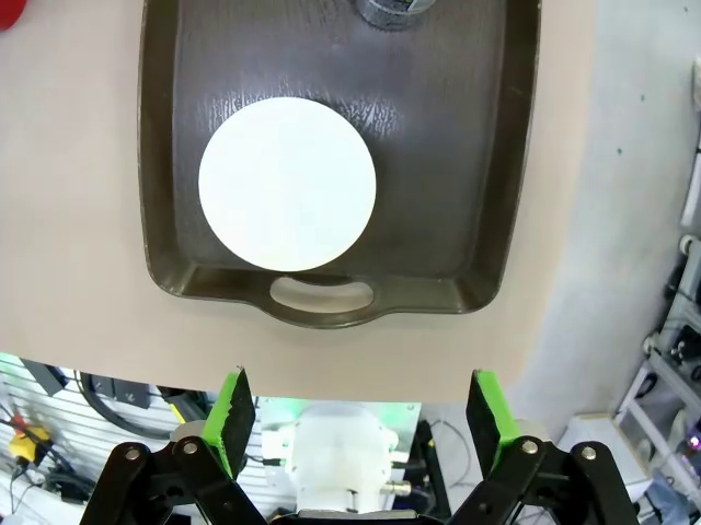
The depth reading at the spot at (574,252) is one thousand three hundred one millimetres.
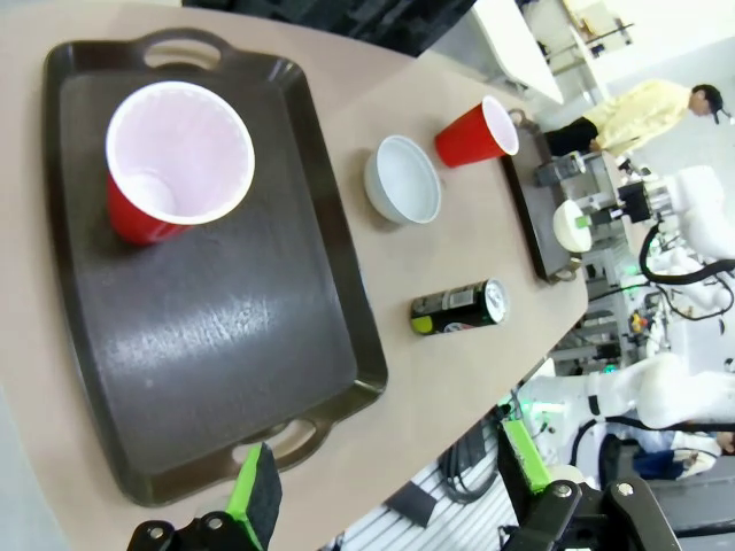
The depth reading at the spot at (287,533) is three hundred fifty-seven millimetres.
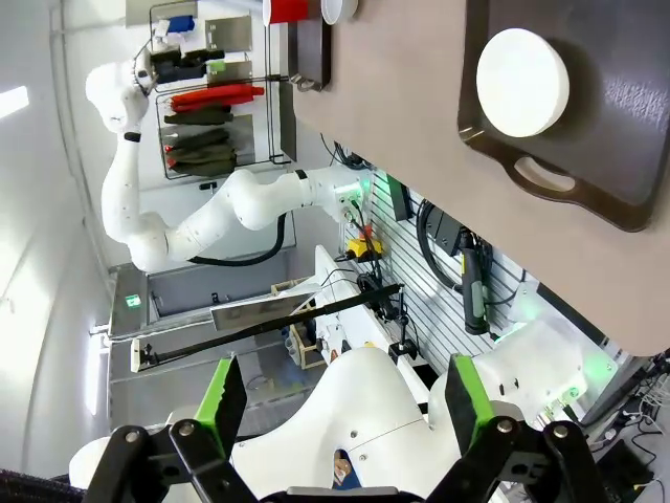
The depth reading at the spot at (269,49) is three thousand four hundred ninety-three millimetres.
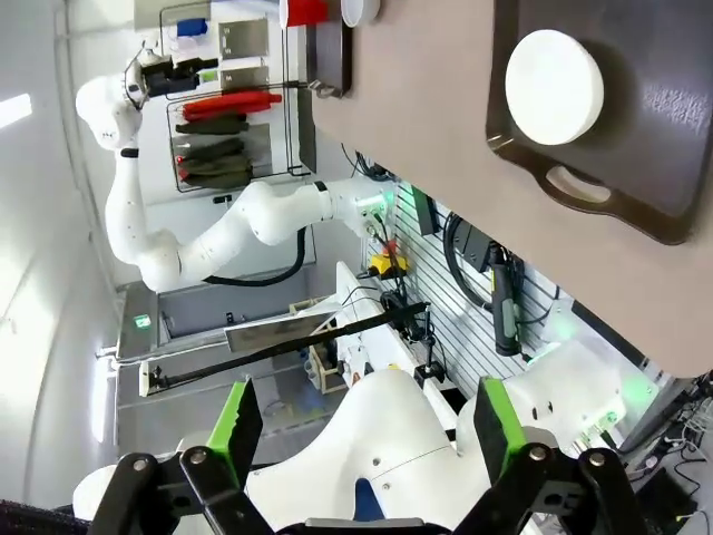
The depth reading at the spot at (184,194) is three thousand eight hundred sixty-three millimetres.
